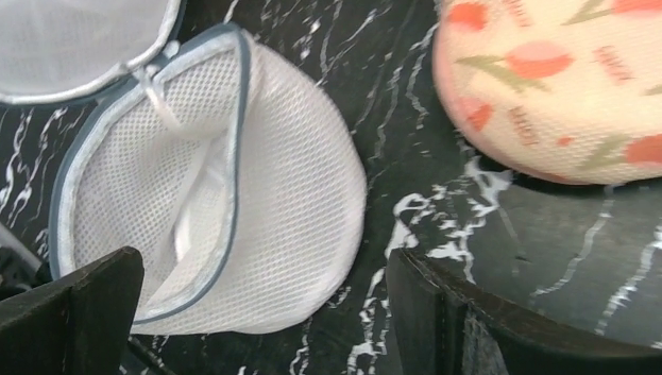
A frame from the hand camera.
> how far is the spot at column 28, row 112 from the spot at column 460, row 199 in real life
about 50.0 centimetres
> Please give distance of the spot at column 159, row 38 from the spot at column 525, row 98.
about 20.2 centimetres
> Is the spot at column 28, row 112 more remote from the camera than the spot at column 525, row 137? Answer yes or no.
yes
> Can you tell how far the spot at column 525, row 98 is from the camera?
about 24.2 centimetres
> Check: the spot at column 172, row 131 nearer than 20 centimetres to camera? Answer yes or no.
no
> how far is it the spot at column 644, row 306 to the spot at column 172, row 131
about 27.6 centimetres
